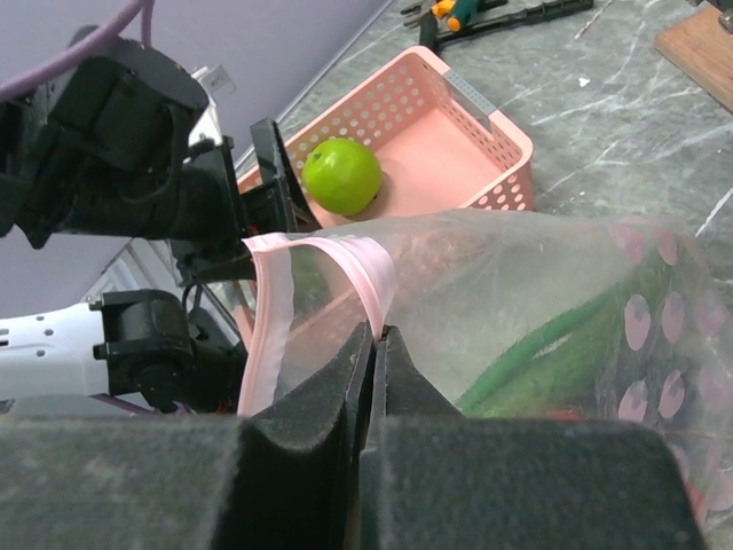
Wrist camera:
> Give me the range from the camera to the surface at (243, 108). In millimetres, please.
About 713 millimeters
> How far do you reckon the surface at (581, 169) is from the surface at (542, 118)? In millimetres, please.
About 78 millimeters
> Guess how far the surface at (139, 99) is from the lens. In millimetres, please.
About 269 millimeters
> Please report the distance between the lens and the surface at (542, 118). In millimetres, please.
About 500 millimeters
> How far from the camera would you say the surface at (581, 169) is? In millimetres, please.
About 457 millimeters
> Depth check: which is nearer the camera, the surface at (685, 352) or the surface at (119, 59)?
The surface at (119, 59)
